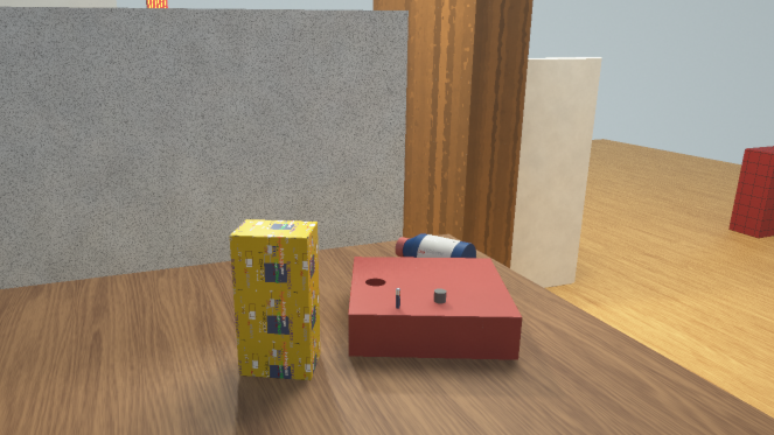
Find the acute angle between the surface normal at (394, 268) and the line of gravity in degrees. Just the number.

0

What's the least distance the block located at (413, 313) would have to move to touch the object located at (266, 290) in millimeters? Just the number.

31

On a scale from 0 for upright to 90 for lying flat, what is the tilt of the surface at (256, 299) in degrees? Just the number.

0

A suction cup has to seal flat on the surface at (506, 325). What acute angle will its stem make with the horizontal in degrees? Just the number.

0

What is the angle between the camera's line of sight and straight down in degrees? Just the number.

74

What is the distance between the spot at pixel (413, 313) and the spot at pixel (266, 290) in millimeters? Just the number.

162

